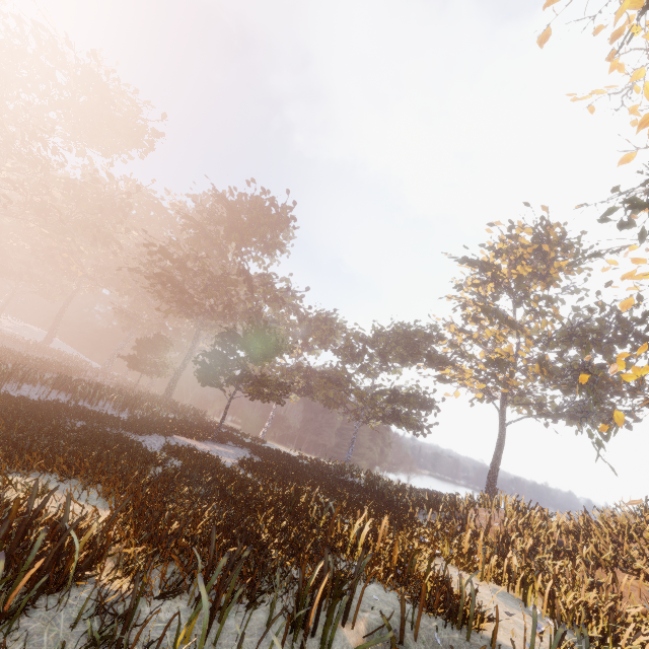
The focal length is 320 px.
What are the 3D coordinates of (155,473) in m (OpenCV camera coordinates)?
(-5.22, 4.60, 10.04)

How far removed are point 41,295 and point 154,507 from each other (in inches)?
2788

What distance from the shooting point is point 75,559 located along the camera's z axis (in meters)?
4.04

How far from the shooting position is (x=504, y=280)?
120 feet

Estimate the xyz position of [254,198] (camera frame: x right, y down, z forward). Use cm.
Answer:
(-817, -1464, 3762)

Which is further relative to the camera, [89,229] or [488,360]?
[89,229]

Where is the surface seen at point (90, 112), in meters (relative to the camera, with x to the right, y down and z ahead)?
(-27.46, -24.96, 38.12)

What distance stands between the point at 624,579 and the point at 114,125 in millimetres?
56421

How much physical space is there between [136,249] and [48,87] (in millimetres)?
20805

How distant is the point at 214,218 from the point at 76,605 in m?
37.0

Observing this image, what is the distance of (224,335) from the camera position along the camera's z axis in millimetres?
23297

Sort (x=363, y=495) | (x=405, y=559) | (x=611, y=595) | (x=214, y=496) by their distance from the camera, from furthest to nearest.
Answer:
(x=363, y=495) > (x=611, y=595) > (x=214, y=496) > (x=405, y=559)

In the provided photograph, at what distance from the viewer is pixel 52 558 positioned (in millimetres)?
4012

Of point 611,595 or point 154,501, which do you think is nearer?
point 154,501

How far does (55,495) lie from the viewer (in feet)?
22.5

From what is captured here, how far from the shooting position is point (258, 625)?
4.84m

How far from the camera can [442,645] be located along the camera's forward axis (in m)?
6.20

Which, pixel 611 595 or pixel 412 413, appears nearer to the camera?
pixel 611 595

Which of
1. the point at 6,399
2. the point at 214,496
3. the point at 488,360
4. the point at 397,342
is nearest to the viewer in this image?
the point at 214,496

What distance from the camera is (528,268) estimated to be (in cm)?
3569

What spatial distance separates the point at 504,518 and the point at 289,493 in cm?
1270

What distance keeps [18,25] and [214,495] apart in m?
44.7

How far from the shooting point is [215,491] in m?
9.55
